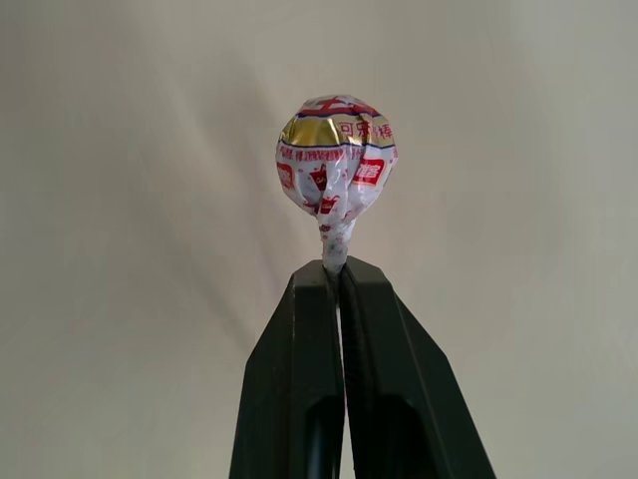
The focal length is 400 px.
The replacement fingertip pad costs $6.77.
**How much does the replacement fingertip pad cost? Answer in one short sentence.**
The replacement fingertip pad costs $6.77.

**Which one is farther, camera-wise: the spot at pixel (201, 285) or the spot at pixel (375, 175)?**
The spot at pixel (201, 285).

**The spot at pixel (360, 118) is how far from the camera? (in meters)**
About 0.081m.

**Could you estimate how far the spot at pixel (314, 213) is from the camera? (in meters)**
About 0.086m.

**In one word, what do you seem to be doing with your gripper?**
Holding

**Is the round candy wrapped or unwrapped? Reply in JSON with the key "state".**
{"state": "wrapped"}

**i need the depth for the pinkish-gold lollipop located at (336, 165)
(in meters)**
About 0.080m.

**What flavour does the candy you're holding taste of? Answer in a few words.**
Can't tell from the photo.

